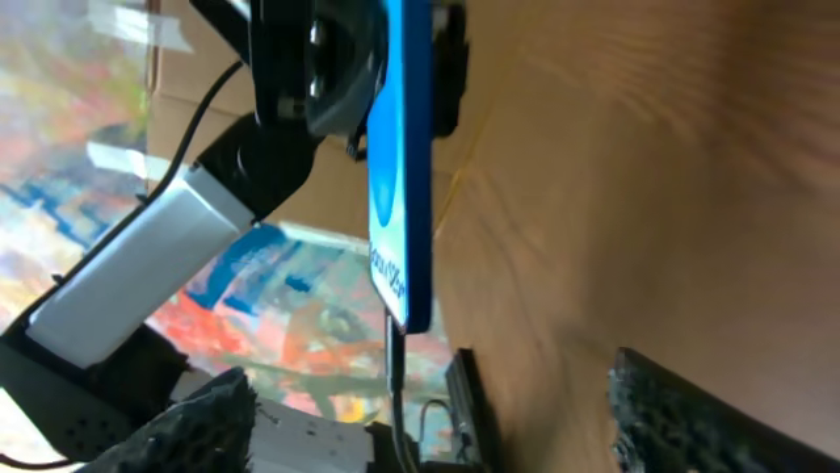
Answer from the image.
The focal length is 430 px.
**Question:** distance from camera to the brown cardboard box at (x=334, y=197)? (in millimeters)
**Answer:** 875mm.

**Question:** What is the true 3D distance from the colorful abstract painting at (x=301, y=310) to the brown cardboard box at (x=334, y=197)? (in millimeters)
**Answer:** 320mm.

